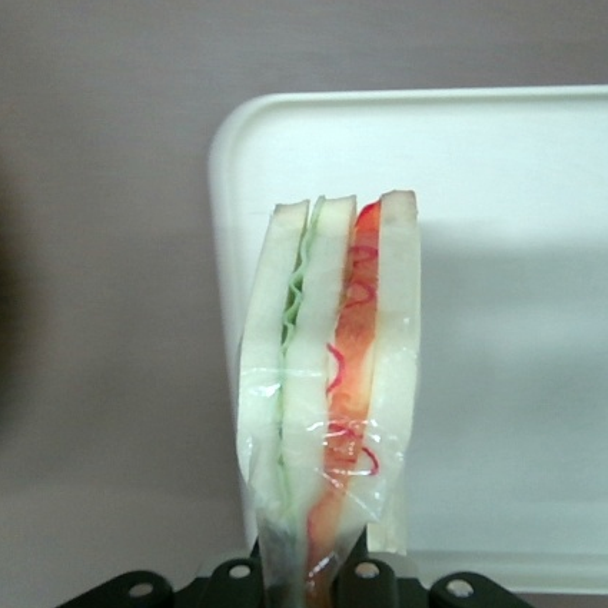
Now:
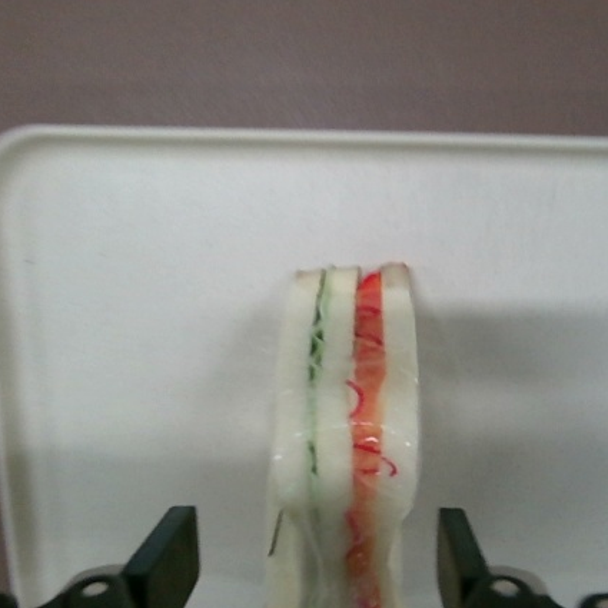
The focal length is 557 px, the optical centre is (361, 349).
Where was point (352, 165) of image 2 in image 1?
[549, 116]
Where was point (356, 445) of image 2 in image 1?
moved
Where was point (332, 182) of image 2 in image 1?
[530, 133]
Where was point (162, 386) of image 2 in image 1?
hidden
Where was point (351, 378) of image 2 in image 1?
moved
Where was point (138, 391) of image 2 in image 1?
hidden
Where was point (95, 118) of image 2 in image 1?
[320, 84]
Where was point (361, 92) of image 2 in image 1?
[560, 48]
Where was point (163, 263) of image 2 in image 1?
hidden
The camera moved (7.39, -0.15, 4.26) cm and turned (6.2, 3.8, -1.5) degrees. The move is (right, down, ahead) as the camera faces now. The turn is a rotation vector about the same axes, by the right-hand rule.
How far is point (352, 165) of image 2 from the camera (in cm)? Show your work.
Same point in image 1: (549, 116)
Lens distortion: small
Corrected for the turn = (549, 116) rotated by (-6.2, -3.8, 1.5) degrees = (507, 192)
Shift in x = 507 − 352 = 155 px
Pixels from centre = 507 − 361 = 146 px
Depth = (focal length × move right − pixels from centre × move ahead) ÷ shift = (557 × 7.39 − 146 × 4.26) ÷ 155 = (4116.23 − 621.96) ÷ 155 = 3494.27 ÷ 155 = 22.5 cm
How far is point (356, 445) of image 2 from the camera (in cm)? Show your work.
Same point in image 1: it moved, so can't triangulate
Depth ≈ 16.7 cm
